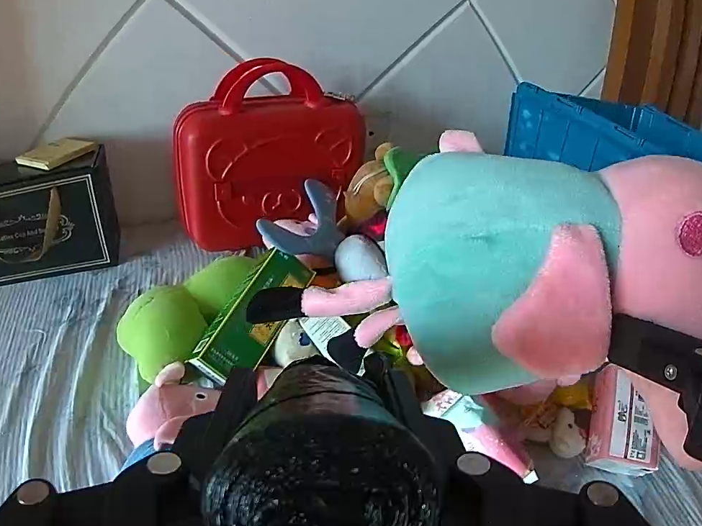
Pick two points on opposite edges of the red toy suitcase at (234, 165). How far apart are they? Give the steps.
Real span ≈ 29.1 cm
Endpoints: (177, 206), (334, 96)
Span in pixels = √((334 − 177)² + (206 − 96)²) = 192 px
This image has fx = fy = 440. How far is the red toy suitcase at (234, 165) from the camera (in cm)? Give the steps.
Distance = focal length × real span / span in pixels = 440 × 29.1 / 192 = 66.7 cm
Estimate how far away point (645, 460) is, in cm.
34.0
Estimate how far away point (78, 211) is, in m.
0.587
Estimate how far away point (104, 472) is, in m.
0.378
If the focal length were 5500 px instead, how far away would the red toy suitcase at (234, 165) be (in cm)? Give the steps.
Distance = focal length × real span / span in pixels = 5500 × 29.1 / 192 = 833.6 cm
